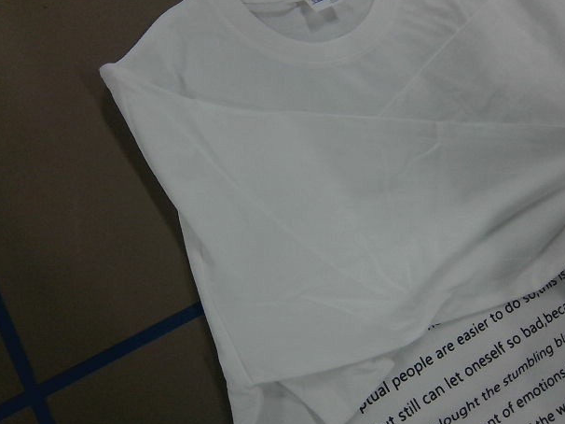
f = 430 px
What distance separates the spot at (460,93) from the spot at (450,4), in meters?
0.096 m
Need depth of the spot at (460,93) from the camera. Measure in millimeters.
403 mm
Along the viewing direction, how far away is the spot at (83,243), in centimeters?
32.7 cm
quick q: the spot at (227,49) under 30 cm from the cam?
no
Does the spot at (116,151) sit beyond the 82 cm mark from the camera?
no
